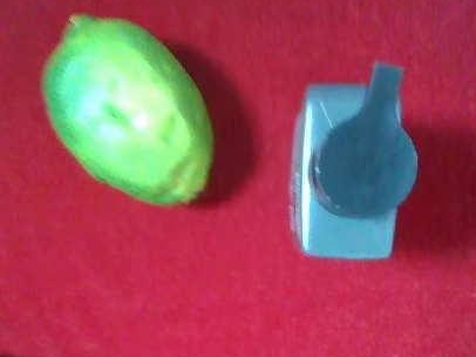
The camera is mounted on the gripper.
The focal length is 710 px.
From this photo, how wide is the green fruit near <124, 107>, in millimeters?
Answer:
80 millimeters
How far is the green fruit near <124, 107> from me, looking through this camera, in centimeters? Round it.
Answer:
30 centimeters
